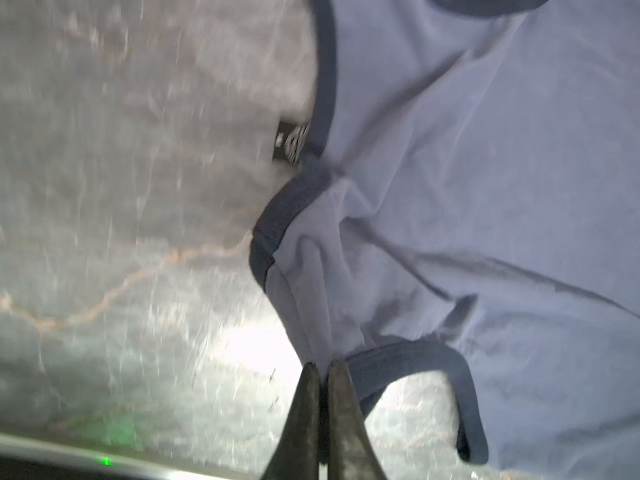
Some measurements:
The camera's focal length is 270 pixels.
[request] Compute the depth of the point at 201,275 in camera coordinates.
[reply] 18.9 cm
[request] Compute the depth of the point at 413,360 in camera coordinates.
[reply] 20.9 cm
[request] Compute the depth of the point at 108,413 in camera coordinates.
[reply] 18.1 cm
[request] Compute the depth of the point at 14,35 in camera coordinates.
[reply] 16.2 cm
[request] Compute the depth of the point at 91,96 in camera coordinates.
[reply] 17.1 cm
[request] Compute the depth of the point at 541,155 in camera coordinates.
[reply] 22.5 cm
